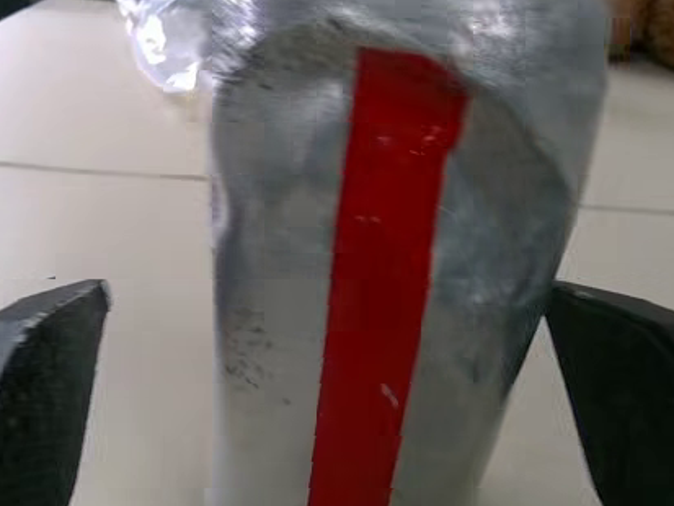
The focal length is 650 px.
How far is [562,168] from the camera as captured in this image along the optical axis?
0.248ft

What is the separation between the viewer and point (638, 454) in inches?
3.14

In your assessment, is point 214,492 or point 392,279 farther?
point 214,492

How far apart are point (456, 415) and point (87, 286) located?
5.5 cm

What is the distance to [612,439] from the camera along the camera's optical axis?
0.09 metres

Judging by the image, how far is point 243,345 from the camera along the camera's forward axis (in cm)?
8.3

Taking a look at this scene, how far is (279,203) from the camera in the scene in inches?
2.89

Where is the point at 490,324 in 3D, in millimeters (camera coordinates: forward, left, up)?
(81, -18, -9)

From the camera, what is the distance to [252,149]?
72mm

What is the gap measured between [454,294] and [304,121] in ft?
0.09

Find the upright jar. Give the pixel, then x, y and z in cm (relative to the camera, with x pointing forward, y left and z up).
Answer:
(405, 235), at (7.2, -0.7, 0.2)

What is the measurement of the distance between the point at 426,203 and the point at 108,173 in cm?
21.0

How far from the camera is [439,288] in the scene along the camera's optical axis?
7.5 centimetres

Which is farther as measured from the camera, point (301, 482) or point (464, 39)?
point (301, 482)

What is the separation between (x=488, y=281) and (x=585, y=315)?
1.8cm

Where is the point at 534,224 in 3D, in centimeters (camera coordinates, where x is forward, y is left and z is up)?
(7.7, -2.2, 0.3)

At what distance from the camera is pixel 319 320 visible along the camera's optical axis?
7.9 centimetres

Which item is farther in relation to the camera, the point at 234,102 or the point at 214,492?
the point at 214,492
